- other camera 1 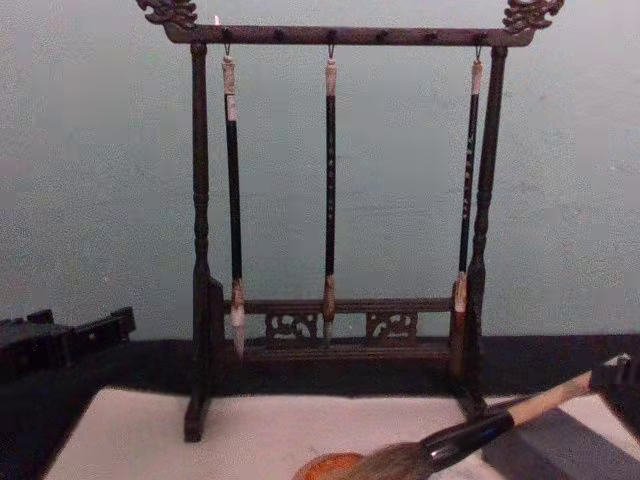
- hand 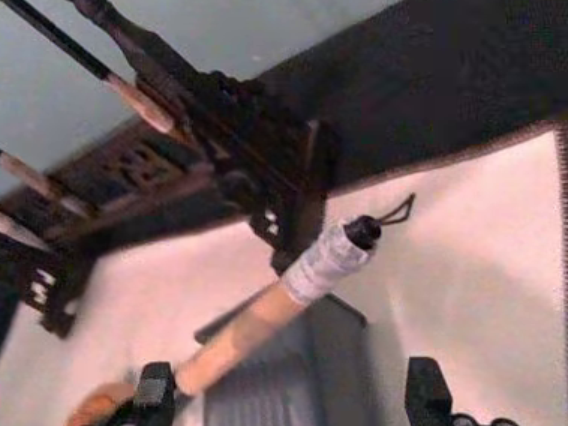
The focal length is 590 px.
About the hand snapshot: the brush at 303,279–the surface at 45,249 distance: 12.2 inches
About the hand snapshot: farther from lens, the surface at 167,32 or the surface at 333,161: The surface at 167,32
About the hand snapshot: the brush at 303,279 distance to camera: 7.3 inches
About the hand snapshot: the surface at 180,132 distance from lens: 11.2 inches
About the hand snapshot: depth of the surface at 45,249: 17.1 inches
